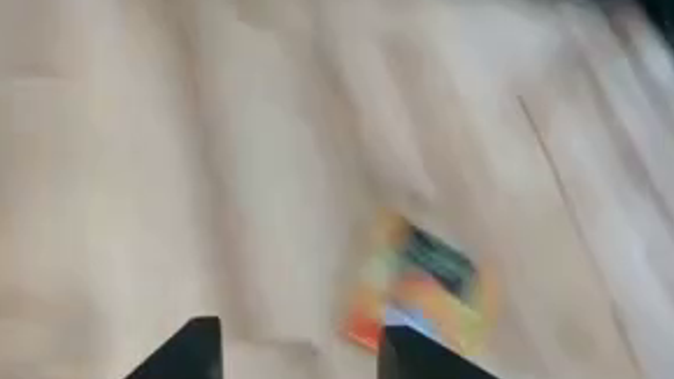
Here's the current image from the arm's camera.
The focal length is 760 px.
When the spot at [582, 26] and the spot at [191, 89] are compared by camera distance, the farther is the spot at [582, 26].
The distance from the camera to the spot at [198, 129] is 0.343m.
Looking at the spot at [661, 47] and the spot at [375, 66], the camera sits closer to the spot at [375, 66].
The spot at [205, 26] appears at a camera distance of 0.385m.
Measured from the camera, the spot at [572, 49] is 0.542m away.
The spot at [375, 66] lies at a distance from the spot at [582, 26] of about 0.210m.
